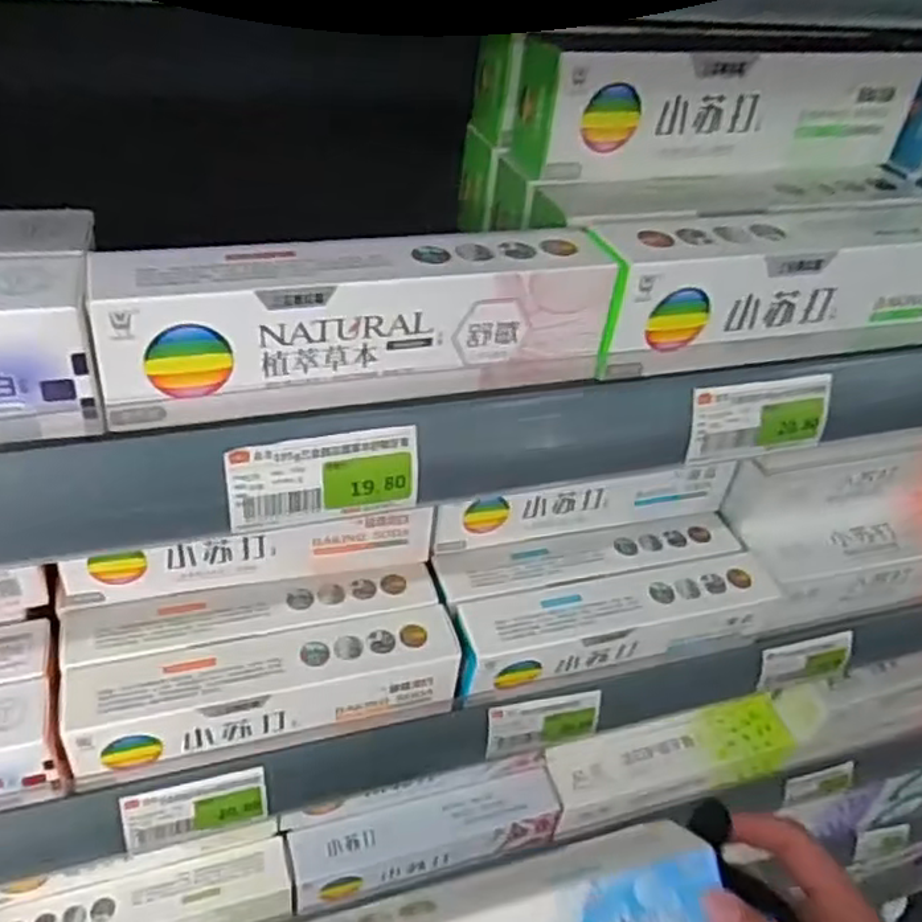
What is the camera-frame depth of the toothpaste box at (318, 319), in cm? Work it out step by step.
Edges: (93, 339), (610, 312)
Real span across the view ≈ 21.5 cm
Span in pixels = √((610 − 93)² + (339 − 312)²) = 518 px
Focal length ≈ 830 px
Distance from the camera = focal length × real span / span in pixels = 830 × 21.5 / 518 = 34.4 cm
